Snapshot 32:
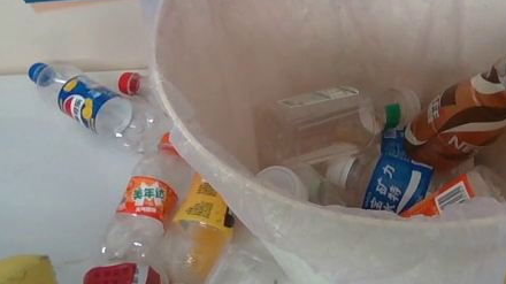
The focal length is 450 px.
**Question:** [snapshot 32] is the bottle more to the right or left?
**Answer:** right

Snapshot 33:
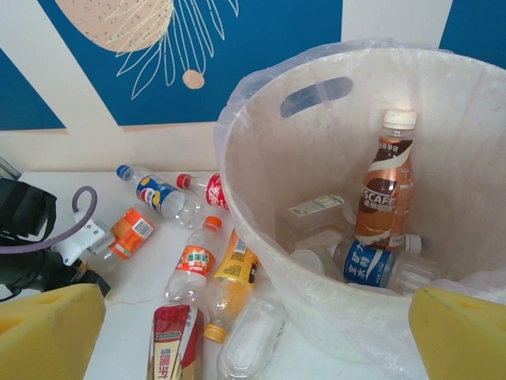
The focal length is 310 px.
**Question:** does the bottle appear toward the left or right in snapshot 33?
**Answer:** right

